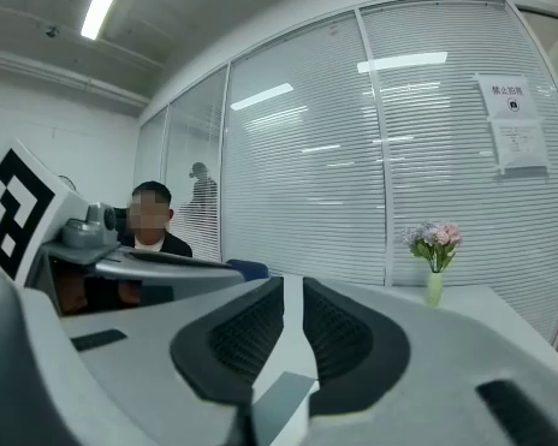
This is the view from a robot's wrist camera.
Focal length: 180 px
Is it the spot at pixel <217, 174> or the spot at pixel <251, 109> that's farther from the camera?
the spot at pixel <217, 174>
what's the real distance the spot at pixel <202, 46> to the spot at pixel <401, 214>
(Unit: m)
2.58 m
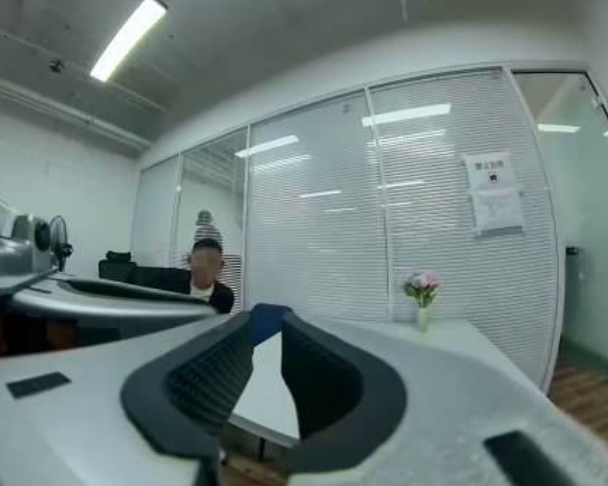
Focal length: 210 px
Is it the spot at pixel <113, 181> or the spot at pixel <296, 300> that's farther from the camera?
the spot at pixel <113, 181>
what's the real distance the spot at pixel <296, 300> to the spot at pixel <389, 226>
(Unit: m)
0.80 m
